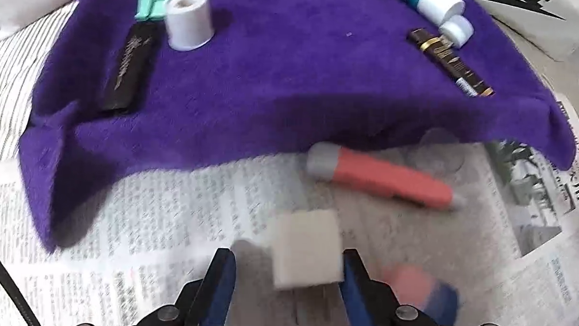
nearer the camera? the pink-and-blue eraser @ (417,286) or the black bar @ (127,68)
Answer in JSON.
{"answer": "pink-and-blue eraser"}

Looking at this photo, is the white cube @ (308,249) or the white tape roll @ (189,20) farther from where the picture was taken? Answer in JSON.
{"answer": "white tape roll"}

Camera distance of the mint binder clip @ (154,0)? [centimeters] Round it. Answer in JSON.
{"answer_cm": 18}

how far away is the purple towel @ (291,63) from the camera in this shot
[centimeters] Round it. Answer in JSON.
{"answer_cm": 17}

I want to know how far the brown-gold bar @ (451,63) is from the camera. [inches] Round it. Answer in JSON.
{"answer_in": 7}

